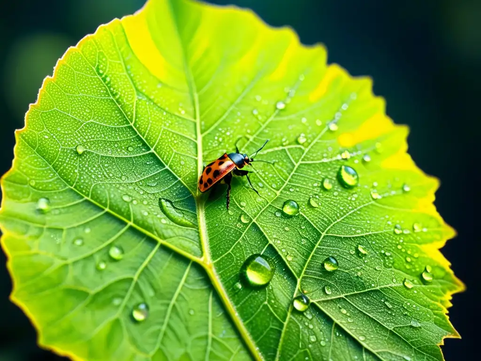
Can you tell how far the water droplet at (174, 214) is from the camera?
about 6.7 centimeters
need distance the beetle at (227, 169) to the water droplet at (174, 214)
about 0.9 centimeters
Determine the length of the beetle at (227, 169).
about 1.1 centimeters
